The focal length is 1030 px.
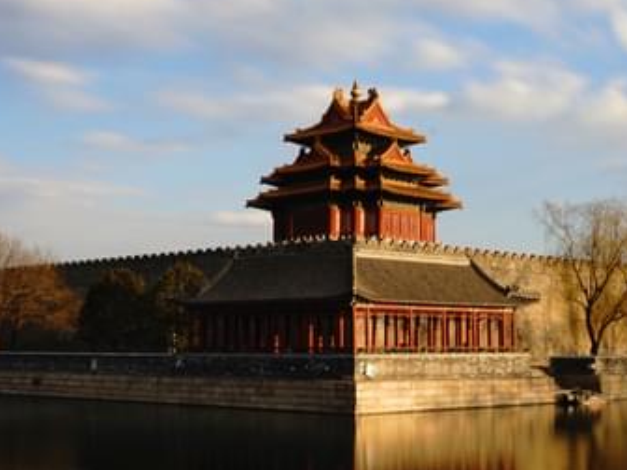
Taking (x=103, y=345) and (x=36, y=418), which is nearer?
(x=36, y=418)

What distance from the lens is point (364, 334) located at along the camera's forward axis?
43.3m

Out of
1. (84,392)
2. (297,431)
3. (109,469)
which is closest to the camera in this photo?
(109,469)

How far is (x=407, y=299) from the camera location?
4496 centimetres

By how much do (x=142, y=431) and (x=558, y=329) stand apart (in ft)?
117

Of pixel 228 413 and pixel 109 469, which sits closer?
pixel 109 469

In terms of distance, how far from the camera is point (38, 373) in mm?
50648

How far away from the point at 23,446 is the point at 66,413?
437 inches

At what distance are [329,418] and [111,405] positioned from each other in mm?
12437

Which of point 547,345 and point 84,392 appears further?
point 547,345

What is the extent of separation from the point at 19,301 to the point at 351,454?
42371 millimetres

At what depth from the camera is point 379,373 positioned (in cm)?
3744

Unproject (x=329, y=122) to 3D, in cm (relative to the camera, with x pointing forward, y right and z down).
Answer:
(5594, 88, -604)

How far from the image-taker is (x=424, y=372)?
3947cm

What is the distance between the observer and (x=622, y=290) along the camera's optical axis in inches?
2497

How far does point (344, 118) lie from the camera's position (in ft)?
181

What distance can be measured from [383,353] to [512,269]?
19365 millimetres

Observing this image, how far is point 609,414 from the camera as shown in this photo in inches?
1539

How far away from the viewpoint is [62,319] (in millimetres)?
63867

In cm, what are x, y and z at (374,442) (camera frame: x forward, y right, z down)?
(2930, 175, 601)

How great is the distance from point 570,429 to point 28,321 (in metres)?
42.1

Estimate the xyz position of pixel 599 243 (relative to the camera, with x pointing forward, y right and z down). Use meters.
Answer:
(57.41, 16.15, 0.47)

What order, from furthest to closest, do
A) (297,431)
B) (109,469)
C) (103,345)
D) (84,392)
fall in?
1. (103,345)
2. (84,392)
3. (297,431)
4. (109,469)
